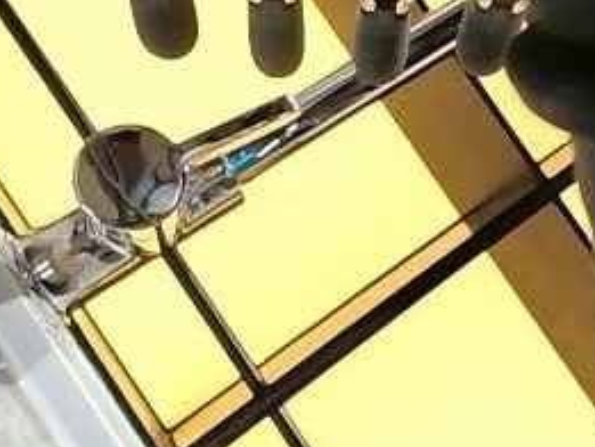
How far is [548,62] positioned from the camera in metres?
0.063

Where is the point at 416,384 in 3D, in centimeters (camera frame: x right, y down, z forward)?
(10.3, 13.9, 61.4)

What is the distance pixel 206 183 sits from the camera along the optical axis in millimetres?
359

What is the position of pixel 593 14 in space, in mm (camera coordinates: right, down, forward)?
(24, -17, 57)

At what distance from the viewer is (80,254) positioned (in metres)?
0.358

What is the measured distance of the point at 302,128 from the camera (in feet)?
1.287

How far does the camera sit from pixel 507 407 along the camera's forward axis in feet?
2.043

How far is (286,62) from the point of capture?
0.657ft

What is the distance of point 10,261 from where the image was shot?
32.6cm

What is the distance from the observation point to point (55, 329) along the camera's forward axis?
32.4 centimetres
